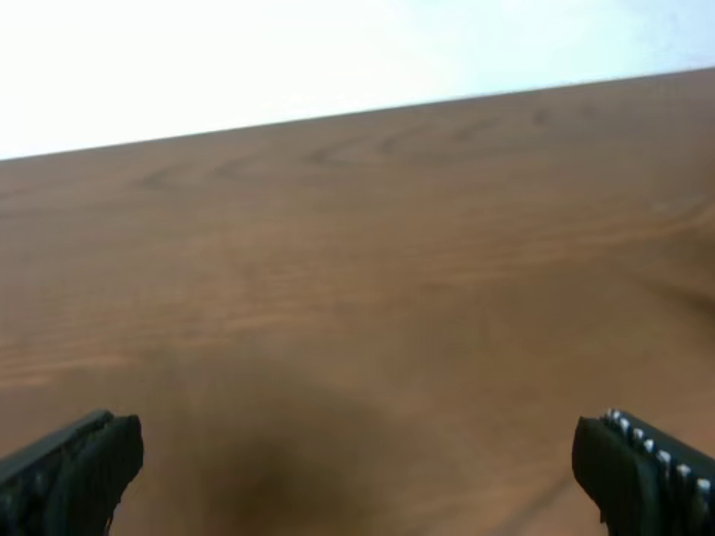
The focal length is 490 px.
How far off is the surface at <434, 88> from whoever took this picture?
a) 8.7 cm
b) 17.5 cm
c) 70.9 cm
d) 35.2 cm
c
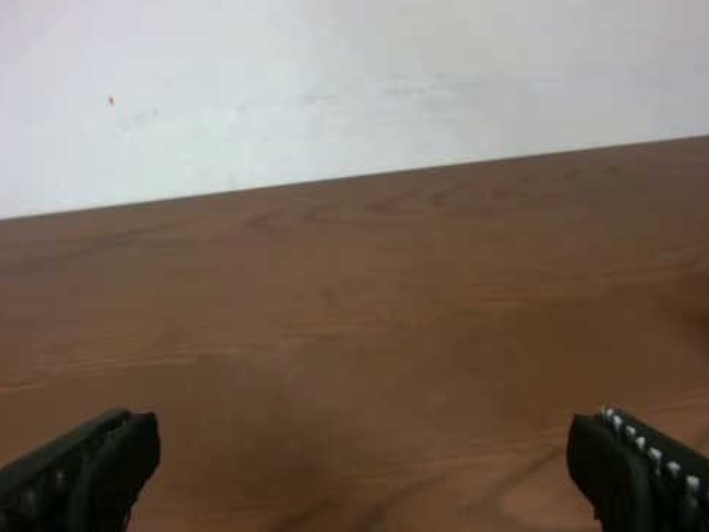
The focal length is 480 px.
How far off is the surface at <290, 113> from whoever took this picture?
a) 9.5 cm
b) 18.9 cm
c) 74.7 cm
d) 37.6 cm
c
